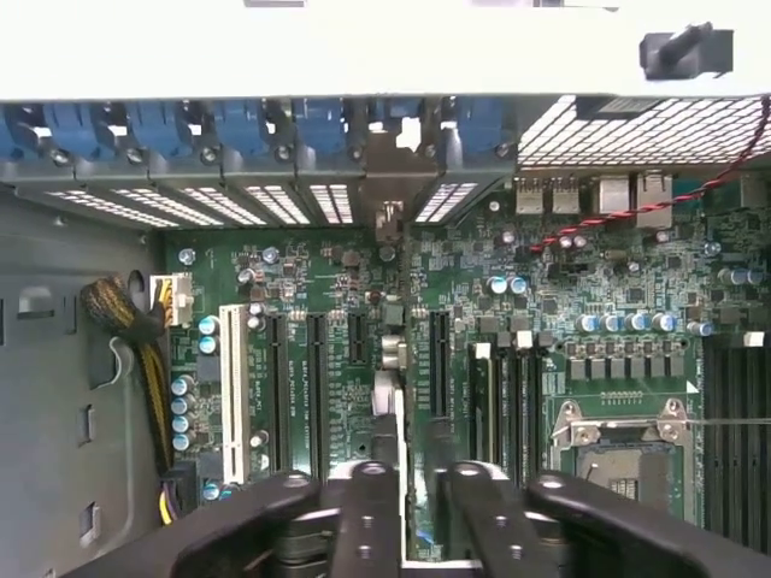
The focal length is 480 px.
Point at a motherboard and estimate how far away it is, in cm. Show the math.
Location: (555, 358)
Edges: (172, 408), (750, 333)
Apparent size = √((750 - 172)² + (408 - 333)²) = 583 px
Real size ≈ 28.6 cm
Distance = focal length · real size / apparent size = 480 · 28.6 / 583 = 23.5 cm
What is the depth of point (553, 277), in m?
0.244
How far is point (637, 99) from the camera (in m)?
0.099
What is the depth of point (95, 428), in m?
0.187
